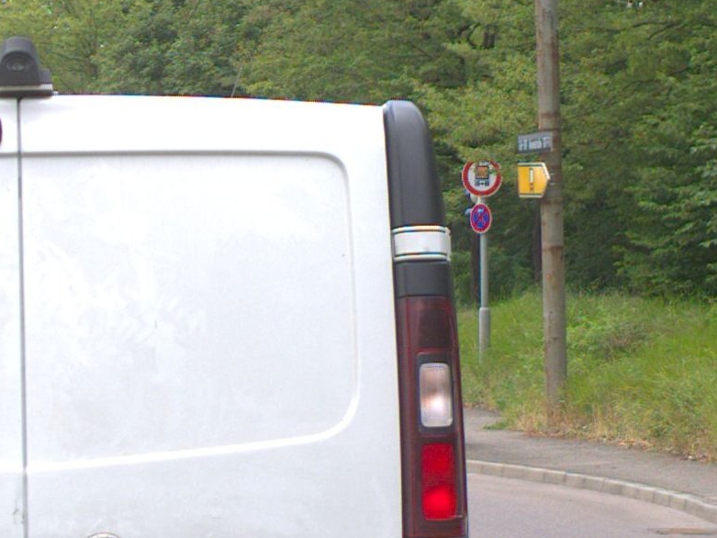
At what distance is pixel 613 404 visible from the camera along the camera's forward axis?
32.3 meters

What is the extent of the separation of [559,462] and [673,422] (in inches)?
62.5

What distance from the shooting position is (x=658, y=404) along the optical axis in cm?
3079

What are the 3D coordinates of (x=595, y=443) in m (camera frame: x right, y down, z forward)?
(2.27, 1.66, 30.30)

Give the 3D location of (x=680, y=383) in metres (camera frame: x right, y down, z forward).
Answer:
(2.91, 1.03, 28.71)

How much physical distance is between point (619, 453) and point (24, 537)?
22717mm

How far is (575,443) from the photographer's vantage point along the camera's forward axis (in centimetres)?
3054

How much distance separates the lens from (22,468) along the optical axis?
605cm

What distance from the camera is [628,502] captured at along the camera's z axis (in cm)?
2383

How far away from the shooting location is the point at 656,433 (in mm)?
29788

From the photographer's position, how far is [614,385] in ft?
106

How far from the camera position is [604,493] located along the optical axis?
25045 millimetres

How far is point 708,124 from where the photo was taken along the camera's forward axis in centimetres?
3921

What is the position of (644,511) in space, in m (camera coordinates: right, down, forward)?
(2.06, 1.74, 22.84)
